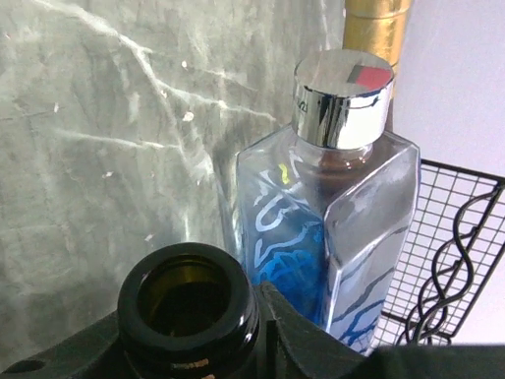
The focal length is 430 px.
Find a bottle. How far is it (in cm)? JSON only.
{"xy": [328, 174], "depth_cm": 15.8}
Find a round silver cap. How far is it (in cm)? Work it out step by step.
Pixel: (343, 76)
Endpoints: (337, 147), (346, 49)
Span in the image = √((346 − 337)² + (147 − 49)²) = 98 px
Real span ≈ 3.6 cm
Distance from the camera = focal length × real span ÷ span in the image = 430 × 3.6 ÷ 98 = 15.8 cm
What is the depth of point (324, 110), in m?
0.144
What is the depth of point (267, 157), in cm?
17.2
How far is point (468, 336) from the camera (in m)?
0.624
